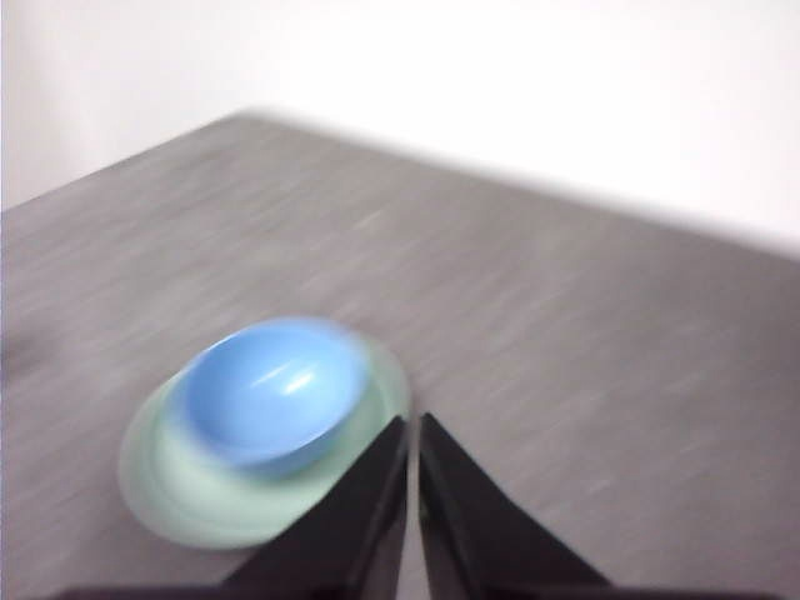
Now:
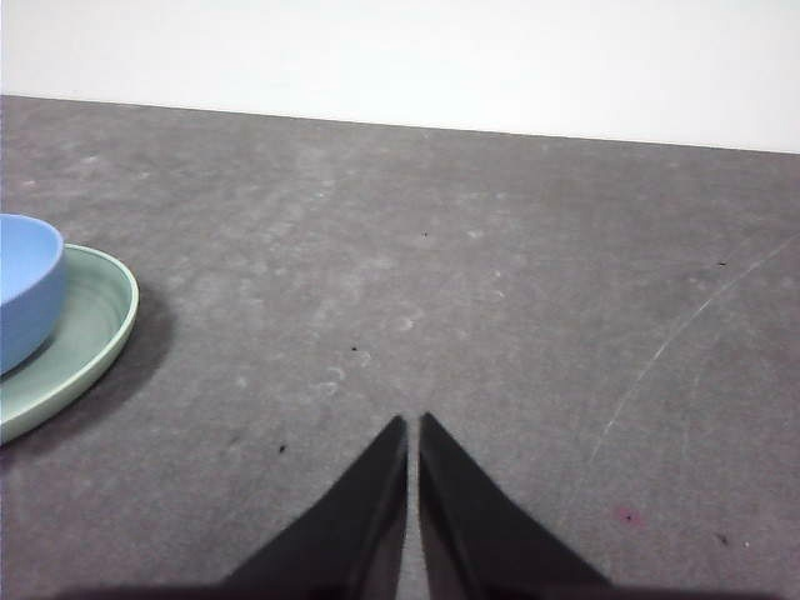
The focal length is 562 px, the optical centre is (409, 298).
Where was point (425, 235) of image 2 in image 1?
[641, 367]
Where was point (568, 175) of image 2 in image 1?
out of view
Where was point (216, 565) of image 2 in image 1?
out of view
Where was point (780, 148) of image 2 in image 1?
out of view
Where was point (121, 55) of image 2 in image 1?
[394, 115]
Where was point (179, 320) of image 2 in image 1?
hidden
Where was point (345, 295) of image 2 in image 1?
[560, 427]
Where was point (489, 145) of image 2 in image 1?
[725, 250]
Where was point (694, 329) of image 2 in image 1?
out of view
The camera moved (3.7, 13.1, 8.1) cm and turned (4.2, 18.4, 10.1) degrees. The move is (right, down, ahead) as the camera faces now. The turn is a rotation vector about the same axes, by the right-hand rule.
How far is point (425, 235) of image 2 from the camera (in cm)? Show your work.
In image 1: (641, 367)
Lens distortion: small
Without the rotation = (641, 367) rotated by (-4.2, -18.4, -10.1) degrees = (462, 379)
Disparity in y = 379 - 235 = 144 px
Pixels from centre = 379 - 298 = 81 px
Depth = (focal length * move down - pixels from centre * move ahead) / disparity = (562 * 13.1 - 81 * 8.1) / 144 = (7362.2 - 656.1) / 144 = 6706.1 / 144 = 46.6 cm
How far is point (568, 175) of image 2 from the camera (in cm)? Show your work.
In image 1: out of view, so can't triangulate
Estimated depth: about 58.3 cm
